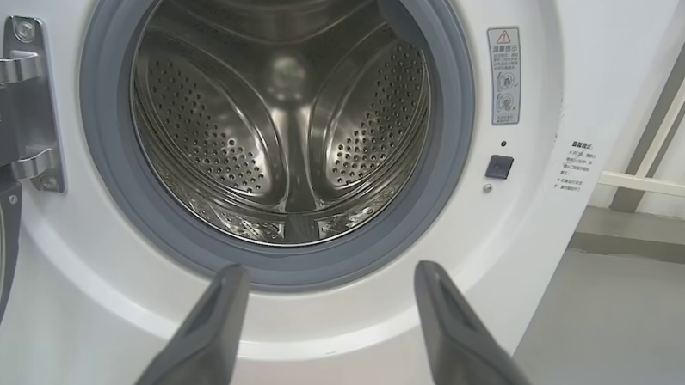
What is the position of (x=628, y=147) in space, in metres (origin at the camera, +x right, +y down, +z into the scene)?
(1.064, -0.165, 1.579)

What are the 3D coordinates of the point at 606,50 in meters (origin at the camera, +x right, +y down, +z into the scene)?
(0.216, -0.116, 0.354)

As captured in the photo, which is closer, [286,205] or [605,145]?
[605,145]

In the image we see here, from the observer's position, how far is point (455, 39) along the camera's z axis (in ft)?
1.160

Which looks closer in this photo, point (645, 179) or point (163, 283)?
point (163, 283)

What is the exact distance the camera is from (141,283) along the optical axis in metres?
0.410

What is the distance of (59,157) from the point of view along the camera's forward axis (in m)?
0.351

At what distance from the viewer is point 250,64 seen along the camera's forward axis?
2.259ft

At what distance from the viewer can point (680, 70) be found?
1466mm

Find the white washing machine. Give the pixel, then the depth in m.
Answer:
(589, 9), 0.340 m

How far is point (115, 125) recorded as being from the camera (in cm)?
35.2

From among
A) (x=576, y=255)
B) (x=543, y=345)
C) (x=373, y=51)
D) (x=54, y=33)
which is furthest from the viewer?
(x=576, y=255)

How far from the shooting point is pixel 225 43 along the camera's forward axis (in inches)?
26.32

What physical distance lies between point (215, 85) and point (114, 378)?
18.16 inches

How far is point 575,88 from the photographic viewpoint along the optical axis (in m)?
0.364

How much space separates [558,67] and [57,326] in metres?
0.527

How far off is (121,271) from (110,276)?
0.012 metres

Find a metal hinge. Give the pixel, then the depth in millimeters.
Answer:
(25, 104), 321 millimeters

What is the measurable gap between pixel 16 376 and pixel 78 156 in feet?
0.895
